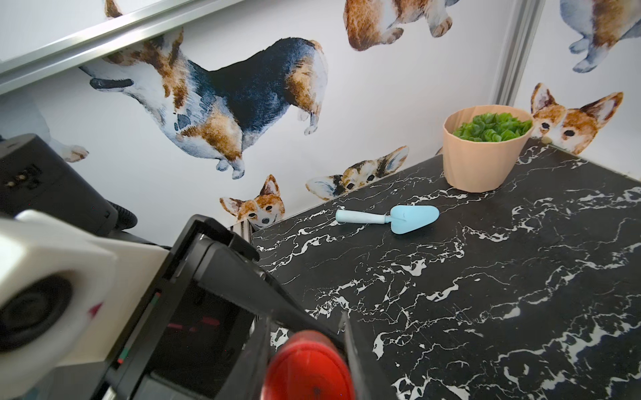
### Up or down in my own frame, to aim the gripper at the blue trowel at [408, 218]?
down

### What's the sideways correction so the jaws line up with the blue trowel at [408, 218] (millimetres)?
right 189

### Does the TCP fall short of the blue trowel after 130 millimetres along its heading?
Yep.

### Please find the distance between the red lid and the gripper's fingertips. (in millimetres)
17

